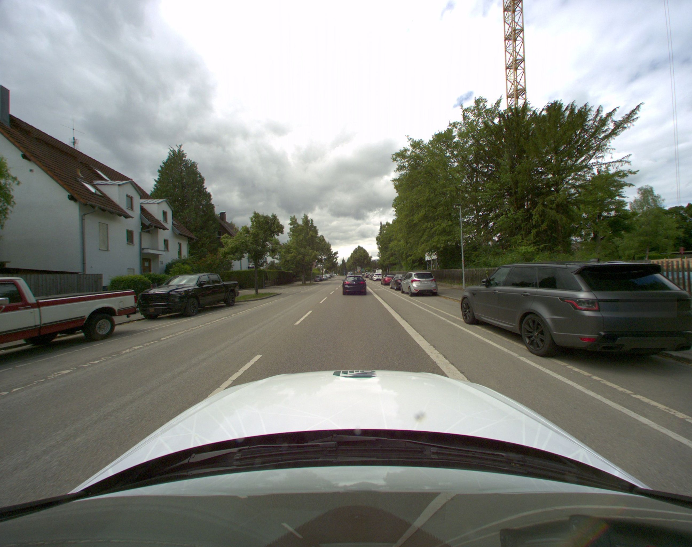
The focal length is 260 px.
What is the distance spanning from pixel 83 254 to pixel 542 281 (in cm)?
2074

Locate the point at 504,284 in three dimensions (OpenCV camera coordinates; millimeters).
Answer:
(3540, 294, 5961)

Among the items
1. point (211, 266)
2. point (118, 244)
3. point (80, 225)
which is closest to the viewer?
point (80, 225)

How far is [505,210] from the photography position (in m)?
18.3

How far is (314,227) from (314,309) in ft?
103

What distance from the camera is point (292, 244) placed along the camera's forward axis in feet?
133

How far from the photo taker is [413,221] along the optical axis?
1022 inches

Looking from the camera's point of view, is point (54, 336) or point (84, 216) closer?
point (54, 336)

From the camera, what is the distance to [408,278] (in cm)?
1752

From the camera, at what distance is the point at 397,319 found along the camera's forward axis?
331 inches

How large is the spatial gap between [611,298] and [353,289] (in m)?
14.3

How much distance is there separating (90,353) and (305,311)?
6.27m

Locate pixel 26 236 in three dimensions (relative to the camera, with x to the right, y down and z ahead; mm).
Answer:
(-17384, -1880, 13865)

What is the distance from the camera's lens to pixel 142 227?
67.1 ft

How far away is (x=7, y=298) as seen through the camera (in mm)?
5788

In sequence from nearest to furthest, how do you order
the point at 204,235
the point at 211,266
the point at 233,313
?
the point at 233,313 < the point at 211,266 < the point at 204,235

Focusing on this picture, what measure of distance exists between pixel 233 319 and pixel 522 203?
719 inches

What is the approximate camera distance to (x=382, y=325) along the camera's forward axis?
7.44m

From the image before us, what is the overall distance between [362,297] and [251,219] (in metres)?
11.0

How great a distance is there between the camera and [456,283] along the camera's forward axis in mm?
20510

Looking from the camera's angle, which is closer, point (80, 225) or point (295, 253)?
point (80, 225)

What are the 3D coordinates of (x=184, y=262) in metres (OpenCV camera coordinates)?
(-14.03, -0.74, 21.84)

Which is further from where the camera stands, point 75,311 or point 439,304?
point 439,304
